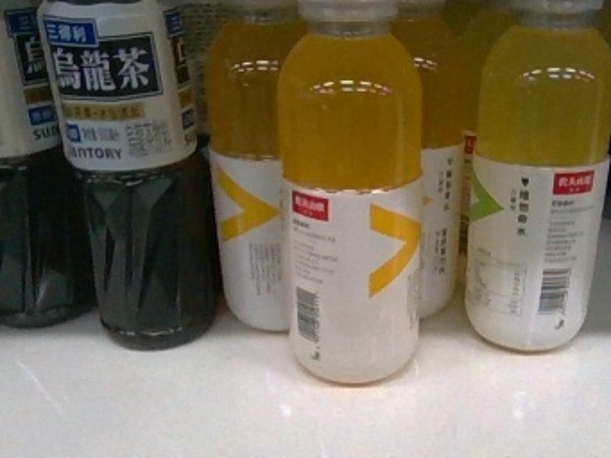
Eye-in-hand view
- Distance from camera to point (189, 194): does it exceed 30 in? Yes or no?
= No.
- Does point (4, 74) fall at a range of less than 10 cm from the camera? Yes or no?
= No.
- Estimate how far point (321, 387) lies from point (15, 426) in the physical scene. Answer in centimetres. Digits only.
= 14
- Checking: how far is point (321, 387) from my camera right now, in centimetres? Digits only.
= 35
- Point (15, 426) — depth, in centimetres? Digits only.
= 34
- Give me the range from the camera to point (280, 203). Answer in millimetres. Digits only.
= 361
